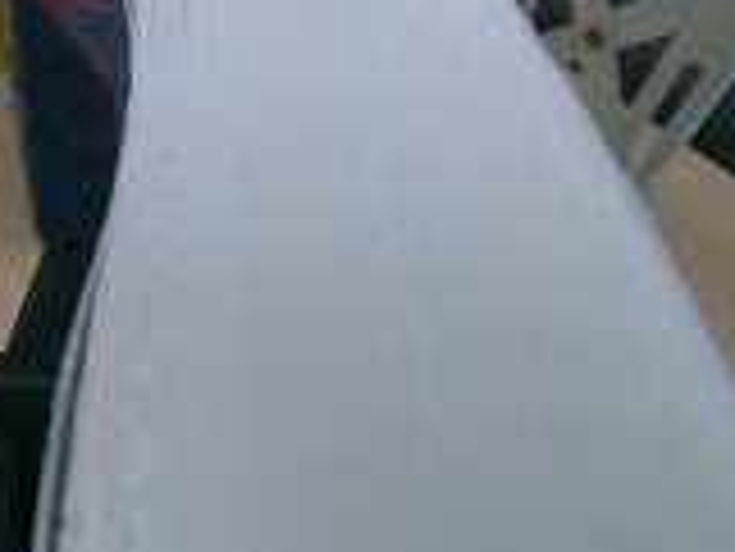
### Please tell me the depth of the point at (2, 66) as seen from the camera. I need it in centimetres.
42 cm

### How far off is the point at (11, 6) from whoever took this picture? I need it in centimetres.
31 cm

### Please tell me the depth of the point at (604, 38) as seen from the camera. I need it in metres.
0.38 m

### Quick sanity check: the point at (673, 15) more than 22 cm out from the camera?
yep

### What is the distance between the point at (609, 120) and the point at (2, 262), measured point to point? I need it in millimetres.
237 mm

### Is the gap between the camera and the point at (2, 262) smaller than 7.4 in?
nope

